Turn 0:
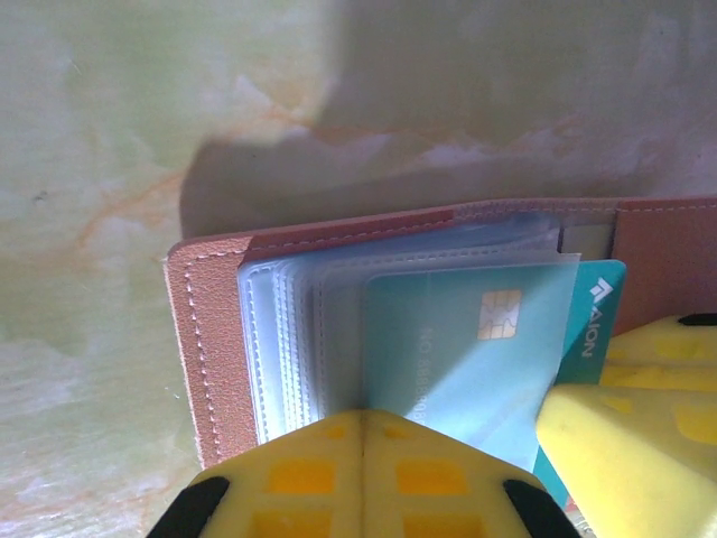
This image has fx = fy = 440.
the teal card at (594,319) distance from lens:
93 mm.
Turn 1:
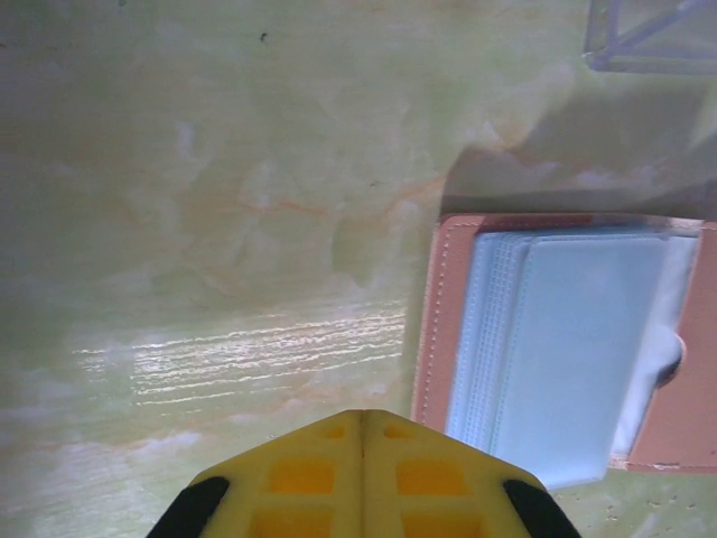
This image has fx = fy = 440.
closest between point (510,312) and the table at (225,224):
The table at (225,224).
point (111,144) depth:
96 mm.
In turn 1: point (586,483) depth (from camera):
197 mm.
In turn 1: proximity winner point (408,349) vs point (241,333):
Point (241,333).
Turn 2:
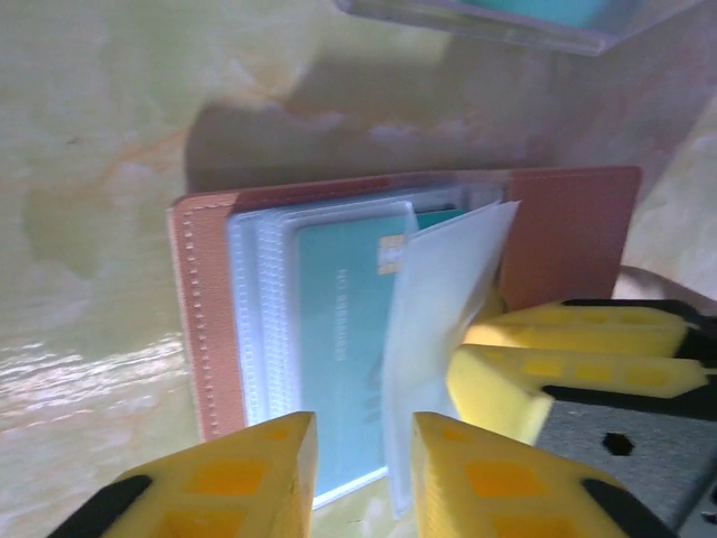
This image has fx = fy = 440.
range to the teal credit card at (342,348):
122 mm.
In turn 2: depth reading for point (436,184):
129 mm.
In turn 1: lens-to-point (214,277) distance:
112 mm.
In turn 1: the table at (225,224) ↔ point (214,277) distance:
14 mm.
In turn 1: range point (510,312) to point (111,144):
114 mm.
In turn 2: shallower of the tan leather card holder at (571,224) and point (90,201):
Point (90,201).
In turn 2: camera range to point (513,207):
138 mm.
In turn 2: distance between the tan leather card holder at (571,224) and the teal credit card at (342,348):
93 mm.
